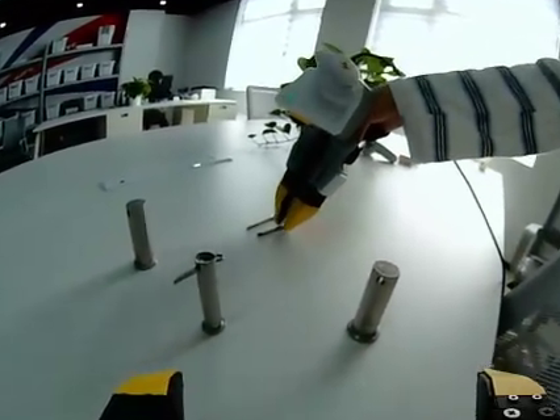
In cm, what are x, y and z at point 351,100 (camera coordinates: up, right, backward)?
(10.3, 6.2, -23.8)

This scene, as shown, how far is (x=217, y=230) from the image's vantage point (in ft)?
1.078

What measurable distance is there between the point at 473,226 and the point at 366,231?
0.265 metres

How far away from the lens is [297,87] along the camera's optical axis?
0.789ft

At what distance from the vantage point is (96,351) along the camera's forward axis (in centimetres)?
15.5

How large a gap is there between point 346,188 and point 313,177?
238mm

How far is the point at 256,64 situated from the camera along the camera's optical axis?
355.7cm

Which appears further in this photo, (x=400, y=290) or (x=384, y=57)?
(x=384, y=57)

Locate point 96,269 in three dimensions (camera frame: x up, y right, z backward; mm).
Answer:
(-52, -193, -239)

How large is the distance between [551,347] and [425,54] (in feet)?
8.694

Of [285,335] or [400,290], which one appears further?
[400,290]

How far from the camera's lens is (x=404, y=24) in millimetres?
2054

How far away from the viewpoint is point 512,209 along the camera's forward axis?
170.1 cm

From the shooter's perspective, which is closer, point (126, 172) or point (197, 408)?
point (197, 408)

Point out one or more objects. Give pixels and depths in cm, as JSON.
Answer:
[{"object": "striped sleeve", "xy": [515, 96], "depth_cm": 18.6}]

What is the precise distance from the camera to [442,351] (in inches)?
7.08

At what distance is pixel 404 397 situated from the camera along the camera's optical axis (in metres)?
0.143

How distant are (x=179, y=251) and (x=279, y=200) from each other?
0.131 m
